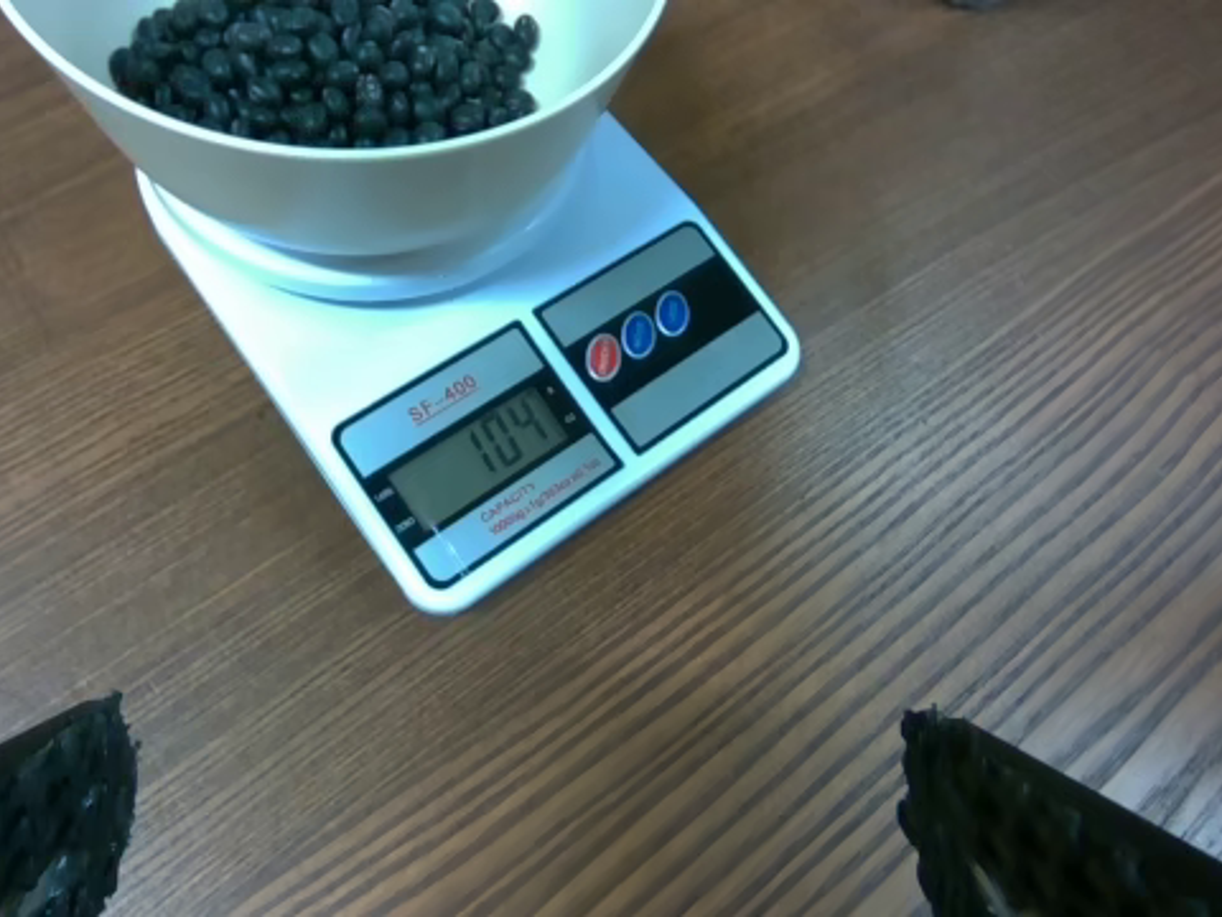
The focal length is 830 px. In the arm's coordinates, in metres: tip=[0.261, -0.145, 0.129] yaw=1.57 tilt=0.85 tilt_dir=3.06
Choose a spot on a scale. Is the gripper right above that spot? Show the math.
Scale: pixel (497, 378)
Going straight down, the gripper lands at: (483, 781)
Error right in the picture: about -0.001 m
Error up in the picture: about 0.113 m
Picture right, in the arm's axes = (cos(yaw), sin(yaw)) = (cos(1.57), sin(1.57)) = (0.001, 1.000)
Picture up, in the arm's axes = (-sin(yaw), cos(yaw)) = (-1.000, 0.001)
Move = error right * picture right + error up * picture up = -0.001 * (0.001, 1.000) + 0.113 * (-1.000, 0.001) = (-0.113, -0.001) m
New position = tip + move = (0.261, -0.145) + (-0.113, -0.001) = (0.148, -0.146) m
Length of the move = sqrt((-0.113)^2 + (-0.001)^2) = 0.113 m
Lined up (within 0.02 m)? 0.113 >= 0.02, so no
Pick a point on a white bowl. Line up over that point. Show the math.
White bowl: pixel (327, 202)
Going straight down, the gripper lands at: (483, 781)
Error right in the picture: about -0.043 m
Error up in the picture: about 0.119 m
Picture right, in the arm's axes = (cos(yaw), sin(yaw)) = (cos(1.57), sin(1.57)) = (0.001, 1.000)
Picture up, in the arm's axes = (-sin(yaw), cos(yaw)) = (-1.000, 0.001)
Move = error right * picture right + error up * picture up = -0.043 * (0.001, 1.000) + 0.119 * (-1.000, 0.001) = (-0.119, -0.043) m
New position = tip + move = (0.261, -0.145) + (-0.119, -0.043) = (0.142, -0.188) m
Length of the move = sqrt((-0.119)^2 + (-0.043)^2) = 0.127 m
Already lined up (within 0.02 m)? 0.127 >= 0.02, so no
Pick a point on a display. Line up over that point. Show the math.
Display: pixel (474, 459)
Going straight down, the gripper lands at: (483, 781)
Error right in the picture: about -0.007 m
Error up in the picture: about 0.087 m
Picture right, in the arm's axes = (cos(yaw), sin(yaw)) = (cos(1.57), sin(1.57)) = (0.001, 1.000)
Picture up, in the arm's axes = (-sin(yaw), cos(yaw)) = (-1.000, 0.001)
Move = error right * picture right + error up * picture up = -0.007 * (0.001, 1.000) + 0.087 * (-1.000, 0.001) = (-0.087, -0.007) m
New position = tip + move = (0.261, -0.145) + (-0.087, -0.007) = (0.174, -0.152) m
Length of the move = sqrt((-0.087)^2 + (-0.007)^2) = 0.087 m
Already lined up (within 0.02 m)? 0.087 >= 0.02, so no
